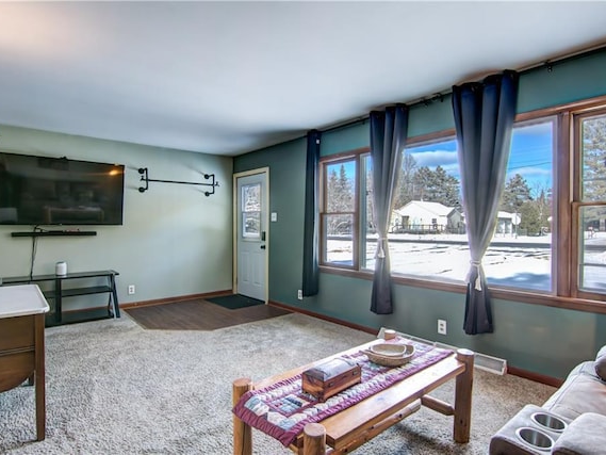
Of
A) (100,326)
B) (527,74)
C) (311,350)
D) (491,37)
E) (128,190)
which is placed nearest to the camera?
(491,37)

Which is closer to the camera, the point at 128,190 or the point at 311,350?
the point at 311,350

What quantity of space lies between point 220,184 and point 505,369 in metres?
4.66

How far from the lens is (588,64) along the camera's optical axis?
2476 mm

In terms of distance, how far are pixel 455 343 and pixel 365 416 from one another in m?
2.11

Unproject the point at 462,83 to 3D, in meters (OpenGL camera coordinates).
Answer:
(1.34, 1.21, -2.99)

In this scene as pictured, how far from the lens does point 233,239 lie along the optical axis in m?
6.05

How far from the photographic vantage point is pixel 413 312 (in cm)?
349

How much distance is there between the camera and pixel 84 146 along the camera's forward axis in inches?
183

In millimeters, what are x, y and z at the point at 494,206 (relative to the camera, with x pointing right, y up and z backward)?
(1534, 171, -2848)

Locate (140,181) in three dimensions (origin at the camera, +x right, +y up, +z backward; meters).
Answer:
(-2.36, 0.66, -5.10)

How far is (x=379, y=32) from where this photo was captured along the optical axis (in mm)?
2205

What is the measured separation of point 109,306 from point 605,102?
549 cm

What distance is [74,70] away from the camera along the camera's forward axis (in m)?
2.69

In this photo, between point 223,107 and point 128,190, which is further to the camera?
point 128,190

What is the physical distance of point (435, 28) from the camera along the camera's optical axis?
2160 millimetres

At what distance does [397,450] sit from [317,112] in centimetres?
306

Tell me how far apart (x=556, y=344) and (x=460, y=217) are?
4.01ft

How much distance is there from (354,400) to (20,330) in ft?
5.81

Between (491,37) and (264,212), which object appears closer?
(491,37)

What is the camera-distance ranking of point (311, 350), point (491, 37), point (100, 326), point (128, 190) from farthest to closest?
point (128, 190)
point (100, 326)
point (311, 350)
point (491, 37)

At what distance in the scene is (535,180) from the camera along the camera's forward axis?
2.79 metres

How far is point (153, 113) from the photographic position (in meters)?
3.70
